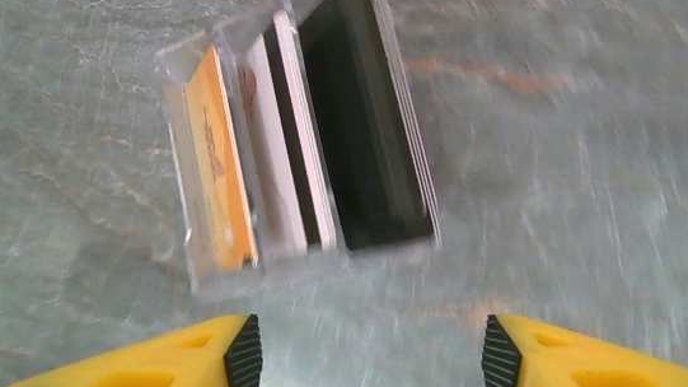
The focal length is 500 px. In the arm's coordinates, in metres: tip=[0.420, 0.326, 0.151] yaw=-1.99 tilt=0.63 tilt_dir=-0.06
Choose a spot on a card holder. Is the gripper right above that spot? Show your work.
Card holder: at (304, 172)
Where the gripper would land: (444, 268)
Error right in the picture ~ -0.043 m
Error up in the picture ~ 0.039 m
Picture right, in the arm's axes = (cos(yaw), sin(yaw)) = (cos(-1.99), sin(-1.99)) = (-0.407, -0.913)
Picture up, in the arm's axes = (-sin(yaw), cos(yaw)) = (0.913, -0.407)
Move = error right * picture right + error up * picture up = -0.043 * (-0.407, -0.913) + 0.039 * (0.913, -0.407) = (0.053, 0.023) m
Target = tip + move = (0.420, 0.326) + (0.053, 0.023) = (0.473, 0.349) m
Distance to move = sqrt(0.053**2 + 0.023**2) = 0.058 m
Lined up (within 0.02 m)? 0.058 >= 0.02, so no
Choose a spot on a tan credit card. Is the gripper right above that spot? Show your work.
Tan credit card: at (221, 186)
Where the gripper would land: (444, 268)
Error right in the picture ~ -0.088 m
Error up in the picture ~ 0.035 m
Picture right, in the arm's axes = (cos(yaw), sin(yaw)) = (cos(-1.99), sin(-1.99)) = (-0.407, -0.913)
Picture up, in the arm's axes = (-sin(yaw), cos(yaw)) = (0.913, -0.407)
Move = error right * picture right + error up * picture up = -0.088 * (-0.407, -0.913) + 0.035 * (0.913, -0.407) = (0.068, 0.066) m
Target = tip + move = (0.420, 0.326) + (0.068, 0.066) = (0.488, 0.392) m
Distance to move = sqrt(0.068**2 + 0.066**2) = 0.095 m
Lined up (within 0.02 m)? 0.095 >= 0.02, so no
